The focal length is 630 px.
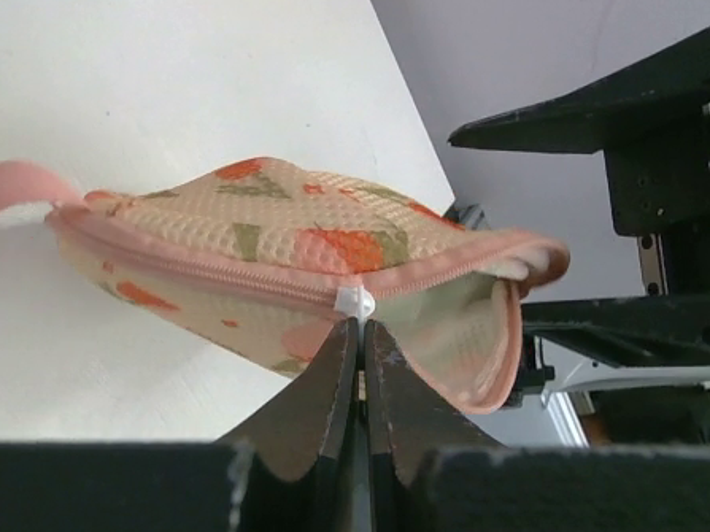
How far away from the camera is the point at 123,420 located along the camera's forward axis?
38.5 centimetres

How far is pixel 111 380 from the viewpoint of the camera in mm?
384

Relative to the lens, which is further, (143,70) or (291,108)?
(291,108)

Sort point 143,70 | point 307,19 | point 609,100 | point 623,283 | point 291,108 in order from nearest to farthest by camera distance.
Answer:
1. point 609,100
2. point 143,70
3. point 291,108
4. point 307,19
5. point 623,283

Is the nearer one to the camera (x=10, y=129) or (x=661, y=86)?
(x=661, y=86)

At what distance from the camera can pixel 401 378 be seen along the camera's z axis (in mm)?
103

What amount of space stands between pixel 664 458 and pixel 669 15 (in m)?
0.755

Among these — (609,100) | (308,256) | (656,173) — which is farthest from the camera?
(656,173)

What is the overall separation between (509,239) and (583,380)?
1.280ft

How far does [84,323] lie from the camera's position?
0.377 m

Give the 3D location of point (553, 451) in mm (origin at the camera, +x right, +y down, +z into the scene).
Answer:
(11, 10, 33)

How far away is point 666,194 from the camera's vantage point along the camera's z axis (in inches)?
9.56

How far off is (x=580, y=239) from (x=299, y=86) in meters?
0.453

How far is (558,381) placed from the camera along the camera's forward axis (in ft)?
1.748

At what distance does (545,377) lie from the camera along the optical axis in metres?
0.525

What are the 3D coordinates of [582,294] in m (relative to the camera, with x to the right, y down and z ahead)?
(0.323, 0.040, 0.878)

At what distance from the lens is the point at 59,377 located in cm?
35.8

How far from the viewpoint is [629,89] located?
8.44 inches

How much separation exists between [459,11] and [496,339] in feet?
2.146

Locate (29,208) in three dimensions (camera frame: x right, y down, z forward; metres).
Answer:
(-0.189, -0.033, 0.362)

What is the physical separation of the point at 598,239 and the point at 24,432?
712mm

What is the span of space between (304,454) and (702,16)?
0.738m
